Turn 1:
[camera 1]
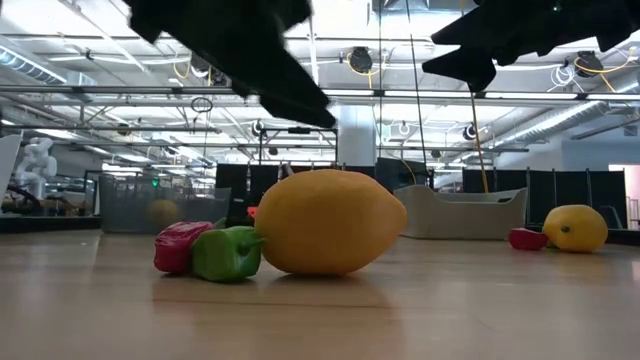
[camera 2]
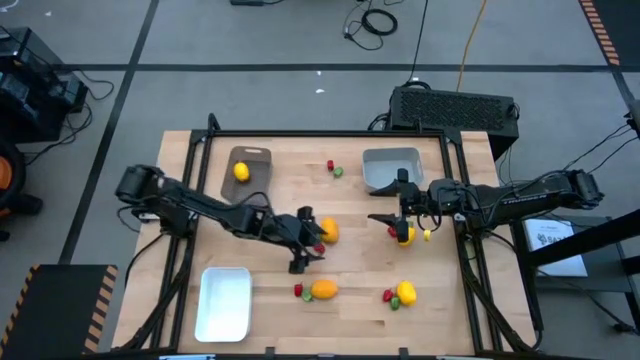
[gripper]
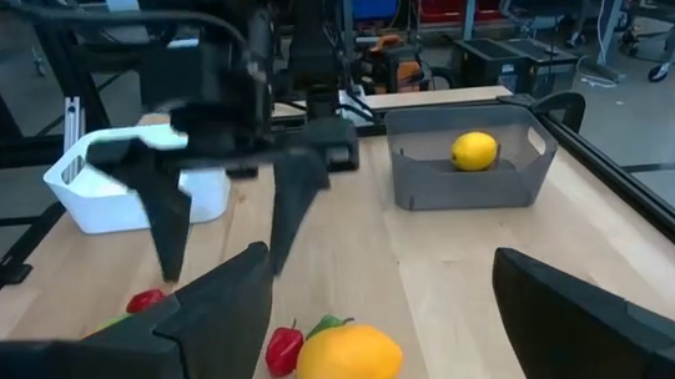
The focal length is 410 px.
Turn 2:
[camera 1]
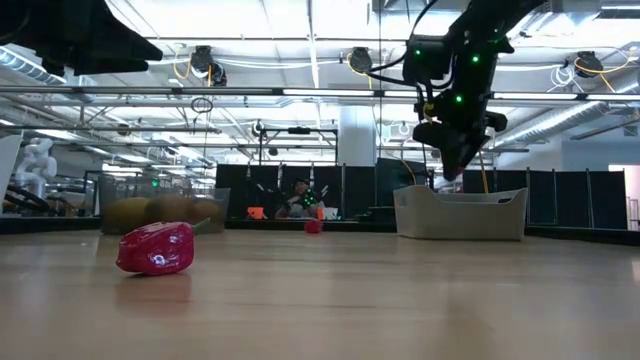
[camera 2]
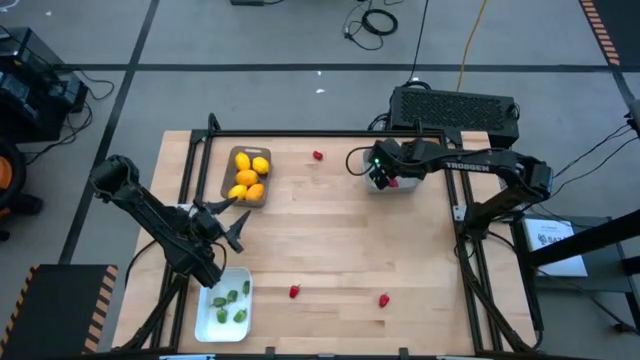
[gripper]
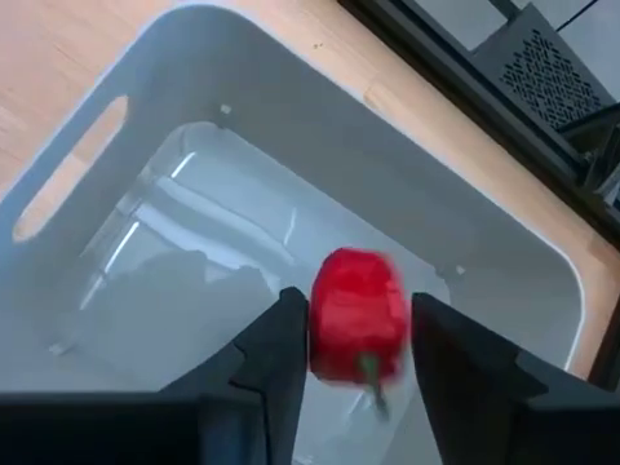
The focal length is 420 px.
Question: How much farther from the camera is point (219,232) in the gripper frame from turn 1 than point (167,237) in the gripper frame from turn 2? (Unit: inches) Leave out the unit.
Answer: 11.4

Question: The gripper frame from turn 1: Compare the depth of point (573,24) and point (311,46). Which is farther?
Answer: point (573,24)

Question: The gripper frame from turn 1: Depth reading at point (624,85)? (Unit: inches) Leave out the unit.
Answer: 119.3

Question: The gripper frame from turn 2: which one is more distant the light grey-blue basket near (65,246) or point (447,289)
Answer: point (447,289)

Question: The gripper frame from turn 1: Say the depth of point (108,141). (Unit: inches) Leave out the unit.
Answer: 11.0

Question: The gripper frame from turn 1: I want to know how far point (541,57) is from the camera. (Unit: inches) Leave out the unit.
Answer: 82.0

